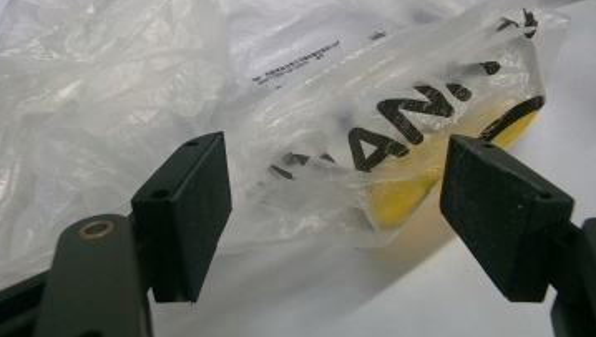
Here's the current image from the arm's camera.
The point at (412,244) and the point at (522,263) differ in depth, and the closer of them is the point at (522,263).
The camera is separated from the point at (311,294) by 0.143m.
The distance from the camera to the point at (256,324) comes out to 0.135m.
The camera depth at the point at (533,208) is 0.071m.
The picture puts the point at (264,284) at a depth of 0.144m.
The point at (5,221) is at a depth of 0.138m.
